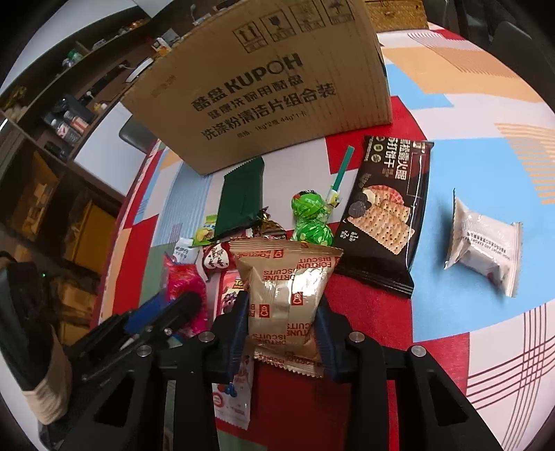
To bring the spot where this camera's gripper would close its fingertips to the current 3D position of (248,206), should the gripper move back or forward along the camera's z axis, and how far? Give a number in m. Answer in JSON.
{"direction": "forward", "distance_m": 0.048}

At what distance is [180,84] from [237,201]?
0.120m

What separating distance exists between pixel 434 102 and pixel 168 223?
35.5cm

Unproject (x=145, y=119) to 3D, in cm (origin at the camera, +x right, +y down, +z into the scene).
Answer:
(-13.5, -12.0, 15.8)

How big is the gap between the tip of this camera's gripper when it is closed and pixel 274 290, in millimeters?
29

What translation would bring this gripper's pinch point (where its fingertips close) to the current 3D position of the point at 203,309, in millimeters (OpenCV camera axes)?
(-59, 16, 18)

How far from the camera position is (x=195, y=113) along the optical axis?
6.29 inches

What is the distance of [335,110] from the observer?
0.155 metres

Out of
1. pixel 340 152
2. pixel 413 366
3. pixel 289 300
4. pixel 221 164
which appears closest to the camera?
pixel 413 366

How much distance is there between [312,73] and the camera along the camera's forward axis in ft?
0.406

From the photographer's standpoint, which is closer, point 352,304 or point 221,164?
point 352,304

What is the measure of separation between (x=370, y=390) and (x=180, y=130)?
238mm

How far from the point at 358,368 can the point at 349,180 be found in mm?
138

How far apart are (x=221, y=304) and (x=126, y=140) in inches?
33.86

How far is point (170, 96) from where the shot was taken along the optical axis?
13.8 centimetres

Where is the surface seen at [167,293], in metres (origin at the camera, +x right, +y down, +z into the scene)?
(-0.083, 0.040, 0.138)

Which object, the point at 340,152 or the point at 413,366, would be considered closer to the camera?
the point at 413,366

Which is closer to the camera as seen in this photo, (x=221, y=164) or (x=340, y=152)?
(x=340, y=152)

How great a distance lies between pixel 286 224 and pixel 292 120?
0.094m

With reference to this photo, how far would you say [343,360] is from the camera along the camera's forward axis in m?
0.067

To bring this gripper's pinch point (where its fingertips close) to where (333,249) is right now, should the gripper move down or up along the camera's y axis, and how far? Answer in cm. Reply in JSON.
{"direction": "up", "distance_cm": 3.1}

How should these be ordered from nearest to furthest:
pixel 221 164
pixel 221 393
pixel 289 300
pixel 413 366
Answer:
pixel 413 366 < pixel 289 300 < pixel 221 393 < pixel 221 164

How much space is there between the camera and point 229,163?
22.9cm

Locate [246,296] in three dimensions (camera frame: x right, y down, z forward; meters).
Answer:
(-0.018, 0.029, 0.106)

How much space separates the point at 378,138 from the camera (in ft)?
0.471

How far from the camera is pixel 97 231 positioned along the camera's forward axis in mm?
781

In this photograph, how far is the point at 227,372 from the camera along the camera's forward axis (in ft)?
0.201
